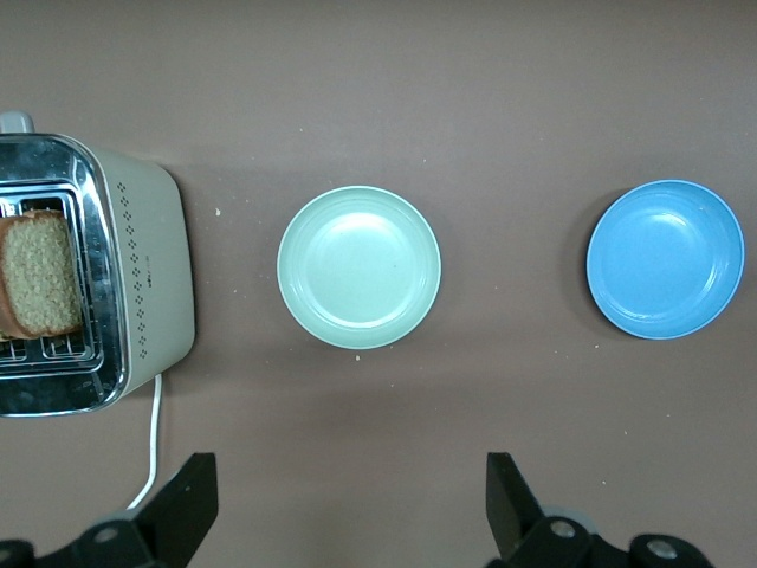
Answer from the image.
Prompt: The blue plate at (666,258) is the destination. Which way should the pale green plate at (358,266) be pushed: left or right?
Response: right

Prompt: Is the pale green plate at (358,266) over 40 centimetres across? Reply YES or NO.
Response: NO

